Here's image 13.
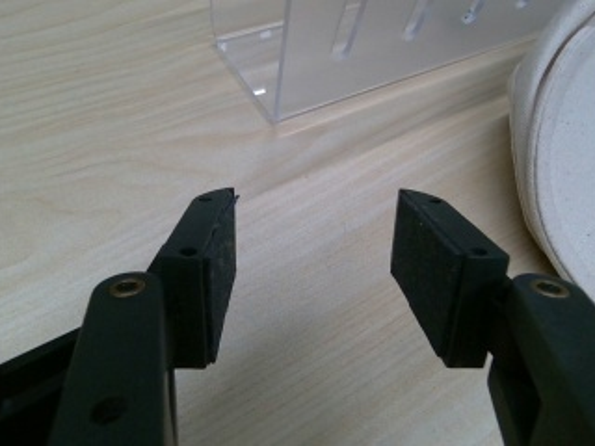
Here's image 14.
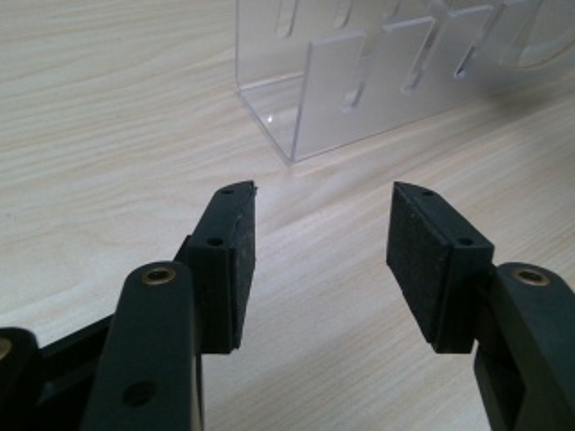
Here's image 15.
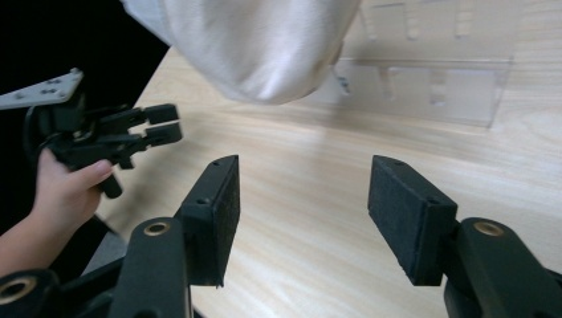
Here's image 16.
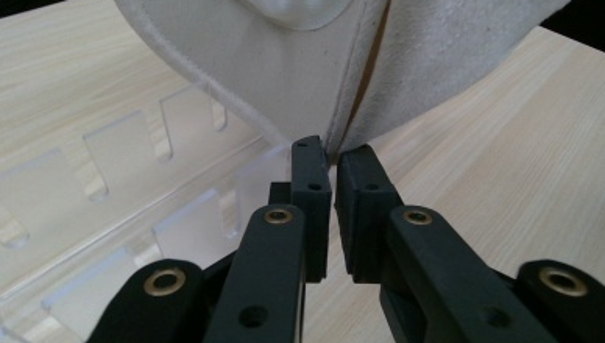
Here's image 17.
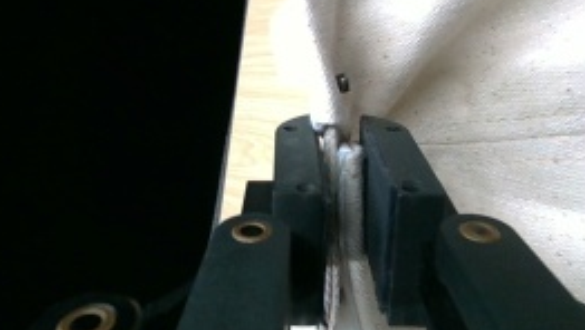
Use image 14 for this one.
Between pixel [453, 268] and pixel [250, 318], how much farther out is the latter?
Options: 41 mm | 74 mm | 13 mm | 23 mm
74 mm
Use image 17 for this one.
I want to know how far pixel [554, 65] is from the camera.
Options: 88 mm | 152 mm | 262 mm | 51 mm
152 mm
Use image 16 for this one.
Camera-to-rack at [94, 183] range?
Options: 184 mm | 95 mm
184 mm
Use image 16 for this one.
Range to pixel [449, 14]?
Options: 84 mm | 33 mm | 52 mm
84 mm
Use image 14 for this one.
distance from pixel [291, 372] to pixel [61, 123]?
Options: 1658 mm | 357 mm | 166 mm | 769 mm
166 mm
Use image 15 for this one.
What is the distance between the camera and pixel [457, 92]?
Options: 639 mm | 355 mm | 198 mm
198 mm
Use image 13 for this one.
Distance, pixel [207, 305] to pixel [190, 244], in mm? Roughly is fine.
12 mm.
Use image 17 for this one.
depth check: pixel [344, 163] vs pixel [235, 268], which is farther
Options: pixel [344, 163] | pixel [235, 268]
pixel [344, 163]
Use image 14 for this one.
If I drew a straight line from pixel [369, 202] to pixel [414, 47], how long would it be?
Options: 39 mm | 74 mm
74 mm
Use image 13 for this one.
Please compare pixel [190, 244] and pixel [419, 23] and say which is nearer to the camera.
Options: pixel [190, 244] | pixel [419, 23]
pixel [190, 244]
